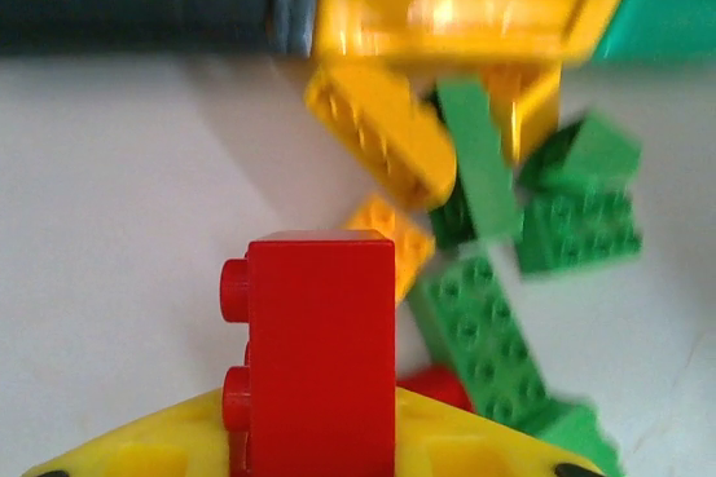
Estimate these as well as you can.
> Swinging the camera right or left would put the small green lego at x=591, y=155 farther from the centre of view. Which is it?
Options: left | right
left
> Suppose a fan blew on the small green lego at x=591, y=155 from the side that faces the centre of the picture. Which way would it get pushed, left or right?
Options: right | left
right
